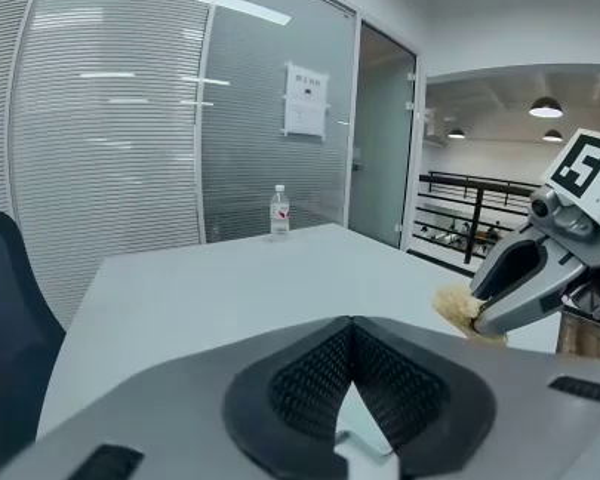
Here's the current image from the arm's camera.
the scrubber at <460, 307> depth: 5.8 in
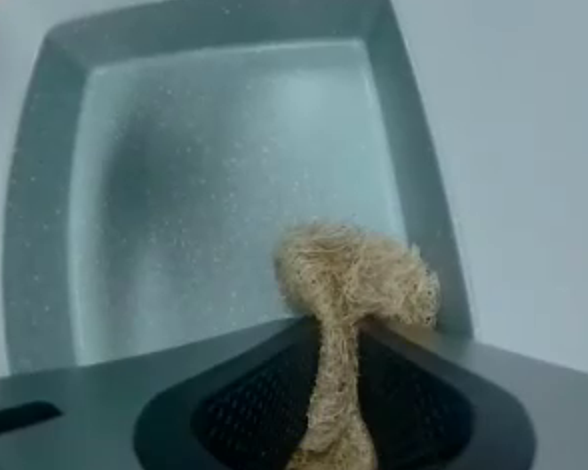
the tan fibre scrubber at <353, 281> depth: 4.5 in
